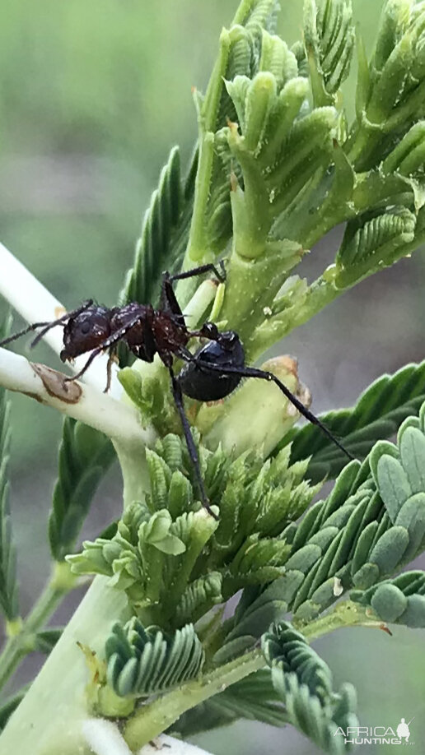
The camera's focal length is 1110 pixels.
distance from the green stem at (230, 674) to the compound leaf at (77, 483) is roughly eighteen millimetres
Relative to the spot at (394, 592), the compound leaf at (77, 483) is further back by twenty millimetres.
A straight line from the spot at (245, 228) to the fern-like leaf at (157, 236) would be thirteen millimetres long.
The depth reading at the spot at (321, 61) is forty-five millimetres.
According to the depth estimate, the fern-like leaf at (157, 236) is fifty-nine millimetres from the camera.
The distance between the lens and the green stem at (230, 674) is forty-six millimetres.
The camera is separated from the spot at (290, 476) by forty-eight millimetres.
